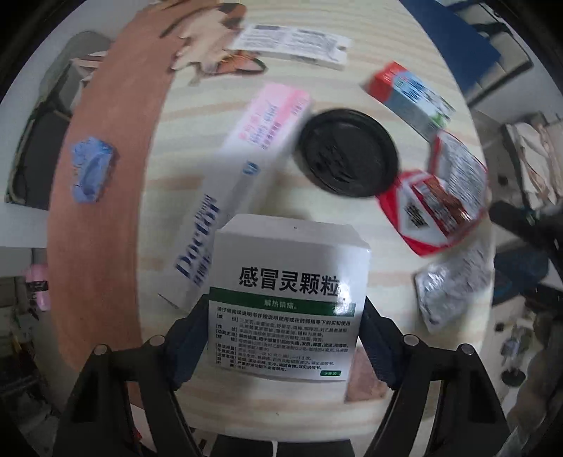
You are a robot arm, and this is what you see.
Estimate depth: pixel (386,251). That's 17.9 centimeters.
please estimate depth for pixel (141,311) Its depth is about 18.1 centimeters.
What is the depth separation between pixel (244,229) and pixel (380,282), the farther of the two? About 7.5 centimeters further away.
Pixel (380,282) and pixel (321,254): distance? Around 11.3 centimeters, point to point.
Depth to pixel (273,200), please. Looks like 18.4 centimeters.
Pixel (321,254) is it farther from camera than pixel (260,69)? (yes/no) No.
